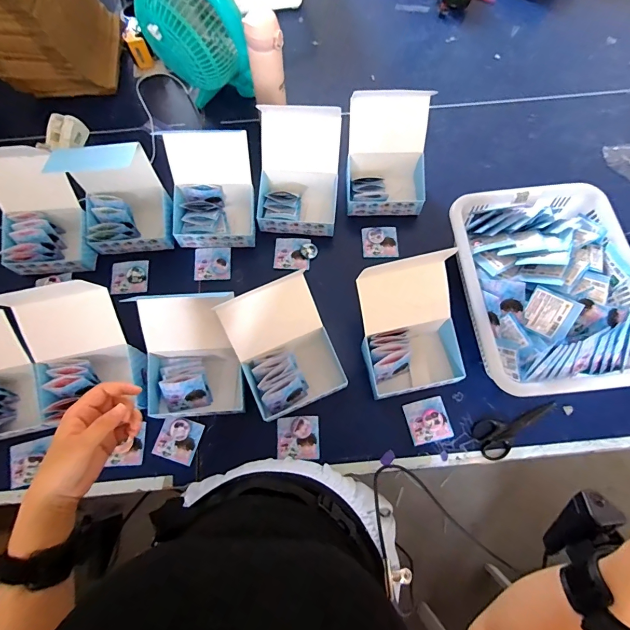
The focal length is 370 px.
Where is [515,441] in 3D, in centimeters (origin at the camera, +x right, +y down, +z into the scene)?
(33.2, 20.9, 60.9)

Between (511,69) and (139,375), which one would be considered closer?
(139,375)

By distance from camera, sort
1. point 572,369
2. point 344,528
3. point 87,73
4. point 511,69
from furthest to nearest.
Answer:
point 511,69 → point 87,73 → point 572,369 → point 344,528

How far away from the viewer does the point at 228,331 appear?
1.868 feet

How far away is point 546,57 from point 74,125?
1118 mm

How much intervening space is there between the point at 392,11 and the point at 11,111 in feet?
3.154

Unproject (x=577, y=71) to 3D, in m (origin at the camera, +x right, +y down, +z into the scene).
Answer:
(0.638, -0.592, 0.895)

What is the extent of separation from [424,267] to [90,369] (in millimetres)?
567

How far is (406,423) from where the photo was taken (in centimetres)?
61.7

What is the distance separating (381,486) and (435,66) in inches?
48.81

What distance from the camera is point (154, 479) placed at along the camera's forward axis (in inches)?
23.75

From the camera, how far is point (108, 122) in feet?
3.040

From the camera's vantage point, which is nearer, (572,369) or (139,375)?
(572,369)

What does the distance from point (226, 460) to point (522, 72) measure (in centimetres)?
109.1

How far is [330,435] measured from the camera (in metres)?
0.620

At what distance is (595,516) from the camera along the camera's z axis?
30.2cm

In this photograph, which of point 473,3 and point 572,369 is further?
point 473,3

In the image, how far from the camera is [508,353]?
579 mm

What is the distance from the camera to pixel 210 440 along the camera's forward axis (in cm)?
62.2

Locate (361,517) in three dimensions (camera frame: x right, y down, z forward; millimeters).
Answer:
(59, 254, 462)

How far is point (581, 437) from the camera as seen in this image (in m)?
0.614

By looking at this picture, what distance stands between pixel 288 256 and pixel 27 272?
50.5cm

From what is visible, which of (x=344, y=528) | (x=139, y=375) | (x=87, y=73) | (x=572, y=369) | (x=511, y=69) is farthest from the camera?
(x=511, y=69)
